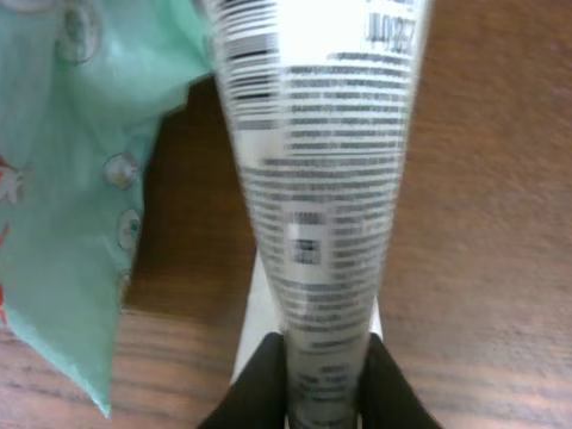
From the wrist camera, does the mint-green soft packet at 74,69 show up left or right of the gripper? left
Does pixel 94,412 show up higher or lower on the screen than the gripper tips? lower
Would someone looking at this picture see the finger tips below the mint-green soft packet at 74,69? yes
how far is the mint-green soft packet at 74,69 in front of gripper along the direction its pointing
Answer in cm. 0.8 centimetres
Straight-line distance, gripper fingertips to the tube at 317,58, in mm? 68 millimetres
